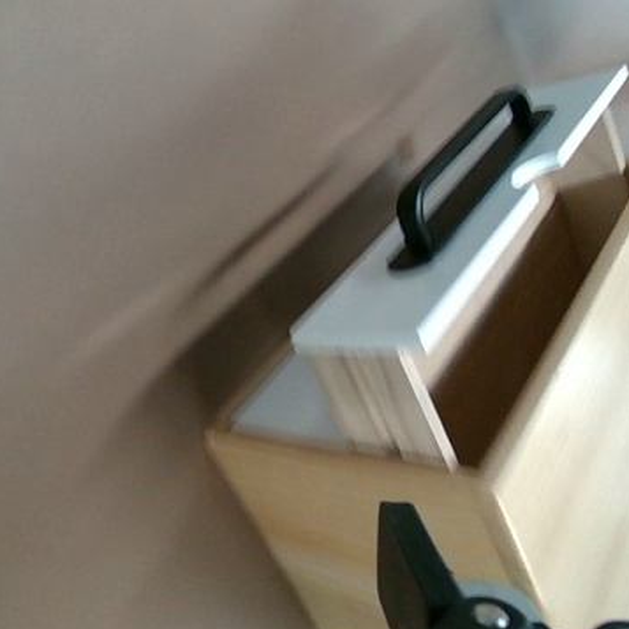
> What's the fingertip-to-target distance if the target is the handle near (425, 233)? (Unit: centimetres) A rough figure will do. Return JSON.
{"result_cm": 24}
